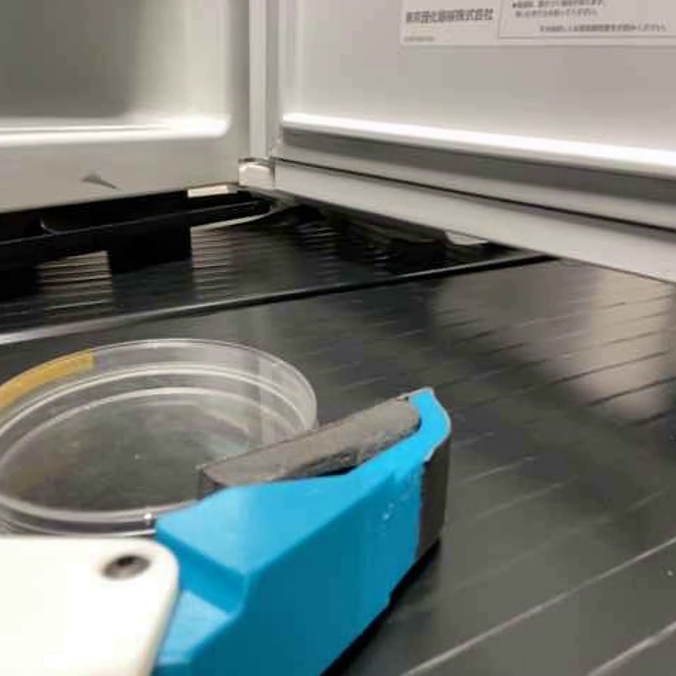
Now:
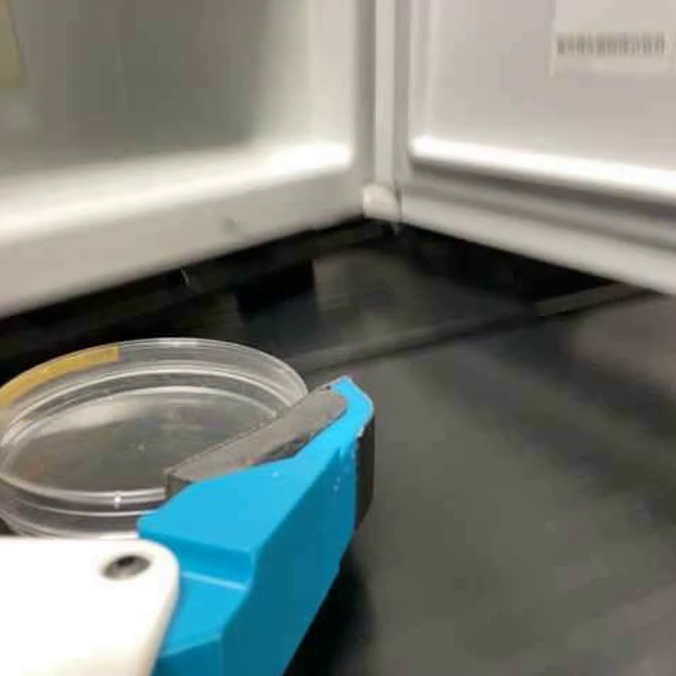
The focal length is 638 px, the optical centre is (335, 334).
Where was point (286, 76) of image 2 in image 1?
[163, 46]
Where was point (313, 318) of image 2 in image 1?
[189, 276]
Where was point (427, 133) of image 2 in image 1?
[297, 104]
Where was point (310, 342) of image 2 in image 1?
[178, 295]
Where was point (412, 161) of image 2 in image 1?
[283, 130]
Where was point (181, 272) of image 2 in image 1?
[39, 219]
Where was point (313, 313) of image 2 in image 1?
[189, 273]
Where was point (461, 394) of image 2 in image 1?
[319, 335]
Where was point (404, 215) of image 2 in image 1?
[278, 184]
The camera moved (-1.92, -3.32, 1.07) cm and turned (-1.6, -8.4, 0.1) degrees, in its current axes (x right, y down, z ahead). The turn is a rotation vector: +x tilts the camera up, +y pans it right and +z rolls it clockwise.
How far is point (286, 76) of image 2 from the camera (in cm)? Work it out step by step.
Match in image 1: (163, 46)
Lens distortion: small
Without the rotation = (163, 46) rotated by (1.6, 8.4, -0.1) degrees = (258, 33)
Shift in y = 33 − 76 = -43 px
Pixels from centre = 33 − 334 = -301 px
Depth = (focal length × move down − pixels from centre × move ahead) ÷ shift = (638 × (-3.32) − (-301) × 1.07) ÷ (-43) = (-2118.16 − (-322.07)) ÷ (-43) = -1796.09 ÷ (-43) = 41.8 cm
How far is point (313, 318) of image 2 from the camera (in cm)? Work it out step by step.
Match in image 1: (189, 276)
Lens distortion: small
Without the rotation = (189, 276) rotated by (1.6, 8.4, -0.1) degrees = (285, 260)
Shift in y = 260 − 318 = -58 px
Pixels from centre = 260 − 334 = -74 px
Depth = (focal length × move down − pixels from centre × move ahead) ÷ shift = (638 × (-3.32) − (-74) × 1.07) ÷ (-58) = (-2118.16 − (-79.18)) ÷ (-58) = -2038.98 ÷ (-58) = 35.2 cm
